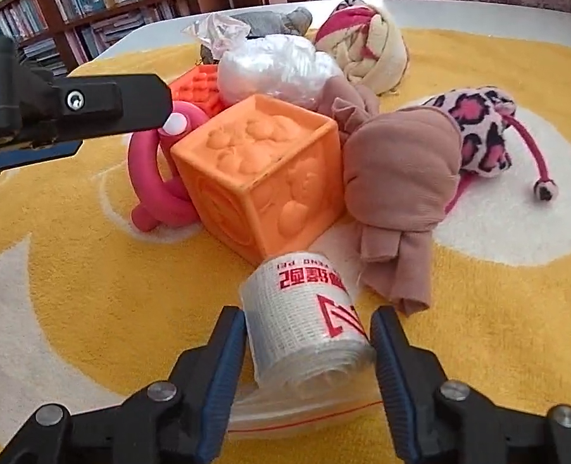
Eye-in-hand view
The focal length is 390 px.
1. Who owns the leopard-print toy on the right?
I can't tell from the photo who owns the leopard-print toy.
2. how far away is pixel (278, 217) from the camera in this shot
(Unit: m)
0.160 meters
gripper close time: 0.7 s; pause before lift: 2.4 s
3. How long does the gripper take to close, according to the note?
The note gives a gripper close time of 0.7 s.
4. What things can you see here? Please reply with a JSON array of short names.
["black gripper", "white roll with red print", "orange textured cube", "pink bendy toy", "tan fabric bundle", "pink leopard-print soft toy", "clear plastic-wrapped bundle", "cream and pink cloth bundle", "yellow and white cloth", "bookshelves"]
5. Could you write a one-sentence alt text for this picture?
A black gripper reaches toward a pile of soft toys, rolled bandages and a textured block on a yellow and white cloth.
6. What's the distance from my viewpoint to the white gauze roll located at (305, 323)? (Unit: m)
0.108 meters
